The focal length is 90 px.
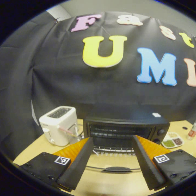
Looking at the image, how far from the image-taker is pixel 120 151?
314 mm

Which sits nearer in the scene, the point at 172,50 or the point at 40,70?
the point at 172,50

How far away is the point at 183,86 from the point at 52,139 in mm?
1026

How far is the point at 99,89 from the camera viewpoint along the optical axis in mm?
612

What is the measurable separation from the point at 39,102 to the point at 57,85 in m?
0.32

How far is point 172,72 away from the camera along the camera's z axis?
465 mm

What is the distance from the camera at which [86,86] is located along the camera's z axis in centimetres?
62.3

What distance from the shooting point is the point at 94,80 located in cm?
59.8

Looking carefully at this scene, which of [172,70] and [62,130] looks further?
[172,70]

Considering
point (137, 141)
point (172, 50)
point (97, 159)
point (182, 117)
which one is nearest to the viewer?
point (137, 141)

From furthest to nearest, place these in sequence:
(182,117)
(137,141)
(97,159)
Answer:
1. (182,117)
2. (97,159)
3. (137,141)

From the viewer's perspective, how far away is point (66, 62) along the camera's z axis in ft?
1.96

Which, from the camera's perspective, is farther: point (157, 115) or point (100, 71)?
point (100, 71)

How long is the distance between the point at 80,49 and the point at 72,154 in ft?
2.26

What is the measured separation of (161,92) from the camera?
20.66 inches

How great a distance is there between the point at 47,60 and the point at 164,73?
985mm

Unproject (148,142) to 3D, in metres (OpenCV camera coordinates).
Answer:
(0.075, 0.078, 0.101)

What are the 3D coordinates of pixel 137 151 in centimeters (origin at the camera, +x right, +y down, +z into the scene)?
(5.5, 9.0, 9.6)

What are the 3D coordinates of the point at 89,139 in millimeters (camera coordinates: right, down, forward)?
(-18, 84, 138)

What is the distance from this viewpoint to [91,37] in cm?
52.3

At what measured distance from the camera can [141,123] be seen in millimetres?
277

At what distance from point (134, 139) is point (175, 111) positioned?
734mm

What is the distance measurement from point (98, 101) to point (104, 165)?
0.48 meters
